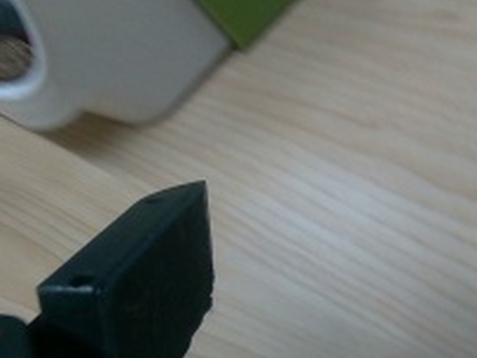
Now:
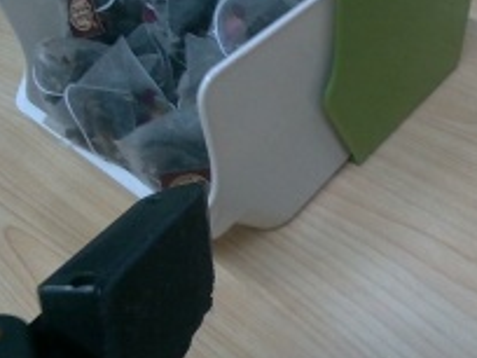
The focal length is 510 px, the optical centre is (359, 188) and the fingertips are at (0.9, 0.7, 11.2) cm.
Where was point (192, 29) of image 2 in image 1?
out of view
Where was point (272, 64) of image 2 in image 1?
out of view
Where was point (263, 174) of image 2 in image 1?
[109, 47]
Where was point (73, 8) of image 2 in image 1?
out of view
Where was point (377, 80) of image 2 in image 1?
out of view
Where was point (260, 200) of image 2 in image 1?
[115, 82]
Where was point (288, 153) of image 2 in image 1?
[140, 24]
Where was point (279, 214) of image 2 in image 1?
[146, 101]
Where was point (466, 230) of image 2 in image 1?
[360, 98]
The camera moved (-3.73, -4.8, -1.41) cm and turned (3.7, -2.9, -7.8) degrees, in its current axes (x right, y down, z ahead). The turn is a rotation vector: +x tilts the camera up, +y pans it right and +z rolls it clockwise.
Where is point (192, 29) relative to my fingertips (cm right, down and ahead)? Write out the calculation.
In image 1: out of view, so can't triangulate
Estimated depth ≈ 23.1 cm
Right of the camera = (x - centre x) * depth / focal length = (192 - 359) * 23.1 / 510 = -7.6 cm
Down from the camera = (y - centre y) * depth / focal length = (29 - 188) * 23.1 / 510 = -7.2 cm
Offset = (right, down, depth) - fingertips = (-7.6, -7.2, 23.1) - (0.9, 0.7, 11.2) = (-8.5, -7.9, 11.9) cm
Is that point where the fingertips would close? no
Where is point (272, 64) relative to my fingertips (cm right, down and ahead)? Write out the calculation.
In image 1: out of view, so can't triangulate
Estimated depth ≈ 18.7 cm
Right of the camera = (x - centre x) * depth / focal length = (272 - 359) * 18.7 / 510 = -3.2 cm
Down from the camera = (y - centre y) * depth / focal length = (64 - 188) * 18.7 / 510 = -4.5 cm
Offset = (right, down, depth) - fingertips = (-3.2, -4.5, 18.7) - (0.9, 0.7, 11.2) = (-4.1, -5.2, 7.5) cm
Is that point where the fingertips would close? no
